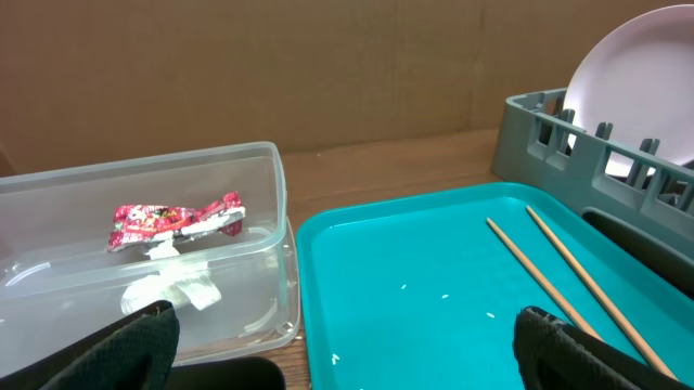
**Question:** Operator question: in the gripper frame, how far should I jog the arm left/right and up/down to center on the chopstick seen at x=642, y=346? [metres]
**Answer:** Right by 0.215 m, then down by 0.139 m.

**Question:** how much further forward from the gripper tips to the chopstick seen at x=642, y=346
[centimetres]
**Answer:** 11.0 cm.

